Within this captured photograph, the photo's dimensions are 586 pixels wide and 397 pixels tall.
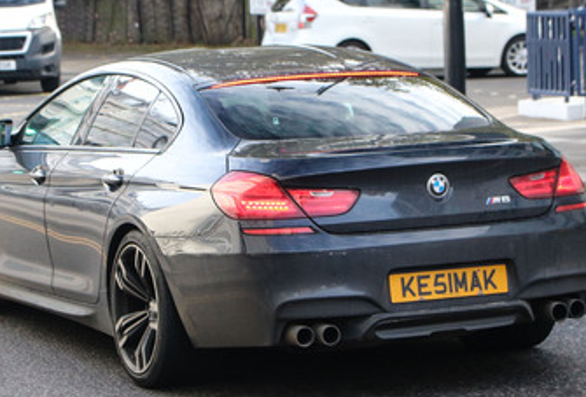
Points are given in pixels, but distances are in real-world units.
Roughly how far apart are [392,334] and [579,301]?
89 cm

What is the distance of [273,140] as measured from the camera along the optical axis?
6799mm

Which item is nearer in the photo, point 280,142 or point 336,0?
point 280,142

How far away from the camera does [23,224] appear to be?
8.04 metres

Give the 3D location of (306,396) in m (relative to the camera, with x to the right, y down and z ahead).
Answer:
(0.06, 0.79, 6.87)

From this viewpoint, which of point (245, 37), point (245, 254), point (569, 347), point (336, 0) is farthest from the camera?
point (245, 37)

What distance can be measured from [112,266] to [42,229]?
790 millimetres

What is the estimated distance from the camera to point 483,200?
21.8 feet

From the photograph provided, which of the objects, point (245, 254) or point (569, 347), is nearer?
point (245, 254)

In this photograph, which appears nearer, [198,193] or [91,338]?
[198,193]

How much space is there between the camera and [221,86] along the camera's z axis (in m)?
7.21

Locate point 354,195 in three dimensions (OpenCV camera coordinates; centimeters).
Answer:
(23, -1, 649)

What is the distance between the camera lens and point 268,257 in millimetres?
6375

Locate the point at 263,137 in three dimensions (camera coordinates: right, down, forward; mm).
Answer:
(-119, -244, 6840)

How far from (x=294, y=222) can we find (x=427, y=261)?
531mm

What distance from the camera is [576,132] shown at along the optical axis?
1770 cm

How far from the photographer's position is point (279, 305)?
639 cm

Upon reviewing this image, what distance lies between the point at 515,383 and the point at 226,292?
1.31 metres

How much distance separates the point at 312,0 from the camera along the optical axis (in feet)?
89.5

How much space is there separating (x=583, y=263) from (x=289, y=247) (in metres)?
1.27

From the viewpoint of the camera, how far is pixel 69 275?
764 cm

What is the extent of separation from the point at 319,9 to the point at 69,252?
1992 centimetres

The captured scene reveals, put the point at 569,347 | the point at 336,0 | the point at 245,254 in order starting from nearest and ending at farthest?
1. the point at 245,254
2. the point at 569,347
3. the point at 336,0
